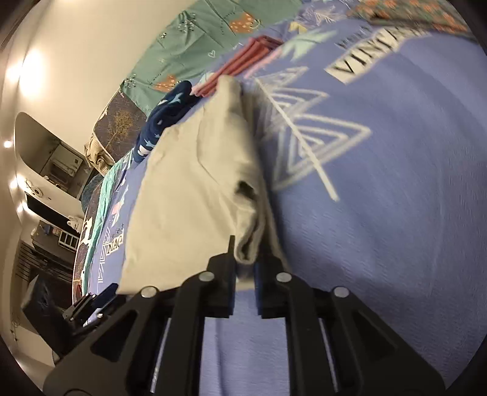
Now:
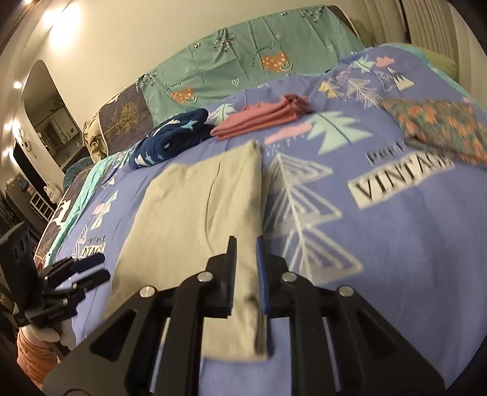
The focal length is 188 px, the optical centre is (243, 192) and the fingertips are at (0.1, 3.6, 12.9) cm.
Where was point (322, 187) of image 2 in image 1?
[301, 81]
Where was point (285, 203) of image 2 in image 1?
[270, 108]
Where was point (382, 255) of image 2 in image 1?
[387, 114]
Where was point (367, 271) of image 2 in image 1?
[376, 134]
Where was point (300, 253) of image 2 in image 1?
[297, 141]
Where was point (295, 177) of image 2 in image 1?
[274, 85]
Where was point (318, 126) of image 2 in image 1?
[287, 45]
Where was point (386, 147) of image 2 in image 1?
[354, 33]
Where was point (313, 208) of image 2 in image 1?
[296, 99]
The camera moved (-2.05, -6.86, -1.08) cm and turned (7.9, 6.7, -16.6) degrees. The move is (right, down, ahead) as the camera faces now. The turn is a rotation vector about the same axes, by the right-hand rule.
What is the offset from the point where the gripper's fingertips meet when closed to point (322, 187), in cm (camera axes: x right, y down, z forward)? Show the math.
Match in image 1: (301, 81)
Lens distortion: too large to triangulate
Estimated depth ≈ 20.2 cm
Right of the camera ≈ 9.0 cm
Down from the camera ≈ -0.6 cm
From the fingertips = (right, down, depth) - fingertips = (9.0, -0.6, 20.2) - (0.1, 3.6, 12.9) = (8.9, -4.2, 7.3) cm
Would the fingertips close on that exact spot? no
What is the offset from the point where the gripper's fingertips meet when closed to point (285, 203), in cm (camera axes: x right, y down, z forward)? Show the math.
Match in image 1: (270, 108)
Lens distortion: too large to triangulate
Estimated depth ≈ 21.1 cm
Right of the camera = (x - centre x) · depth / focal length = (285 - 243) · 21.1 / 188 = 4.7 cm
Down from the camera = (y - centre y) · depth / focal length = (203 - 192) · 21.1 / 188 = 1.2 cm
From the fingertips = (right, down, depth) - fingertips = (4.7, 1.2, 21.1) - (0.1, 3.6, 12.9) = (4.6, -2.4, 8.2) cm
Would the fingertips close on that exact spot? no
